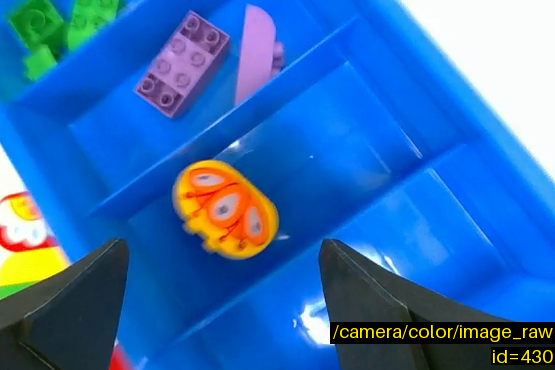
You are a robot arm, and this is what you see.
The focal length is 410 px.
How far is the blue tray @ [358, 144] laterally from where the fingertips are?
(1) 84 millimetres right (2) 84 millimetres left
1
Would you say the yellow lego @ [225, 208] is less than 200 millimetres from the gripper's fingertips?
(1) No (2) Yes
2
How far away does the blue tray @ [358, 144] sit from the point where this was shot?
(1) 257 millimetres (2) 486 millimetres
1
